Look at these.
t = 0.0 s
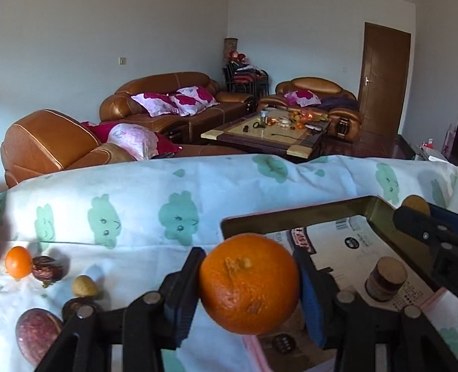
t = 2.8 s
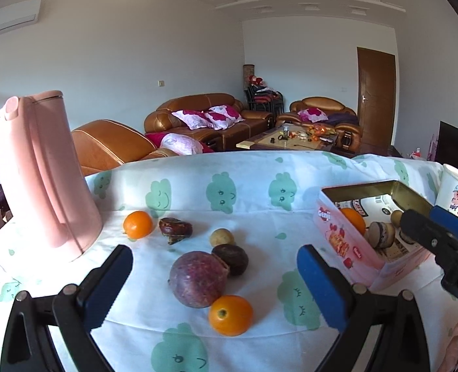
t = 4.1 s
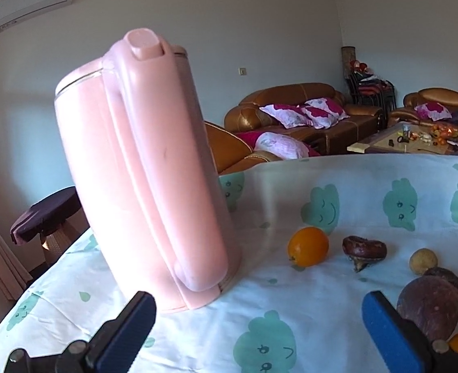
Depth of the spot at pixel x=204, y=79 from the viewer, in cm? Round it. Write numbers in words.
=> two hundred forty-three centimetres
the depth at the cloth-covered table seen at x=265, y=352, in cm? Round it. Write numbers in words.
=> fifteen centimetres
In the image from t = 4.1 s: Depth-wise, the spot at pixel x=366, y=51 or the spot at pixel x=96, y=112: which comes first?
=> the spot at pixel x=96, y=112
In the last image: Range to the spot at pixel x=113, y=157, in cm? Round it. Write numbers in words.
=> sixteen centimetres
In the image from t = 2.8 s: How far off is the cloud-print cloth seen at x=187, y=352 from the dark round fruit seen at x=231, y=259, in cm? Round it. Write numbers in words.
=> ten centimetres
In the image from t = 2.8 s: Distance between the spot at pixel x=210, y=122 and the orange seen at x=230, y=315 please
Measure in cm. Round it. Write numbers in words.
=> two hundred fifty-two centimetres
